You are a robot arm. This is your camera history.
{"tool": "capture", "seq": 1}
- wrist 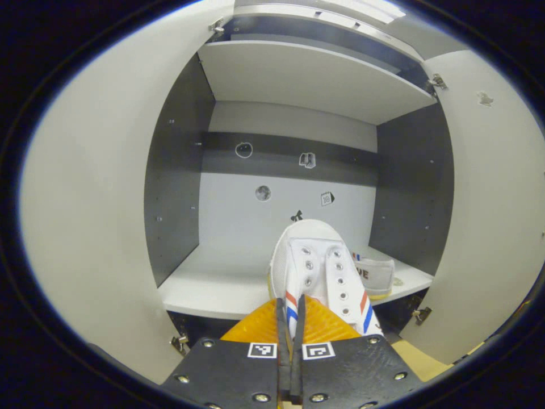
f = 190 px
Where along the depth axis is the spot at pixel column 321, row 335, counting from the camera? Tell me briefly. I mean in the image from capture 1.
7.1 centimeters or so.
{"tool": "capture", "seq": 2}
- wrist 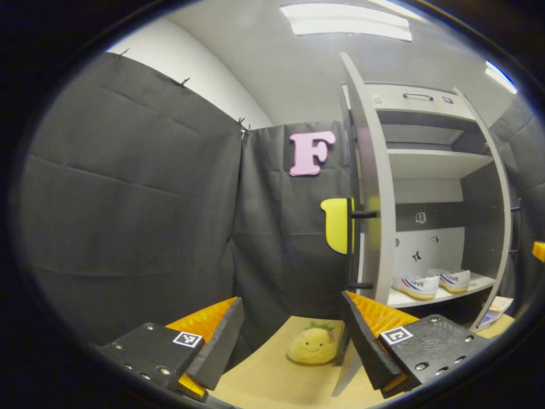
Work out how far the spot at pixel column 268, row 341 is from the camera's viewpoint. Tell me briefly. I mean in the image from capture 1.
Maybe 6.9 centimeters.
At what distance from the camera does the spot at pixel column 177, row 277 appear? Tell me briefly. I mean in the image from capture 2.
Close to 69.2 centimeters.
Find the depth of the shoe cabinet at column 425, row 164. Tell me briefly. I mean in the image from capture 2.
Looks like 44.1 centimeters.
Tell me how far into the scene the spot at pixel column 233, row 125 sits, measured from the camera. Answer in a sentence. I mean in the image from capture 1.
Its depth is about 34.3 centimeters.
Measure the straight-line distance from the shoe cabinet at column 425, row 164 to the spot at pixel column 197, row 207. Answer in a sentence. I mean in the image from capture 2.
They're about 102.3 centimeters apart.
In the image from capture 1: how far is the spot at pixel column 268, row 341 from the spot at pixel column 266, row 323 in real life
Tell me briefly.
Best guess: 2.0 centimeters.
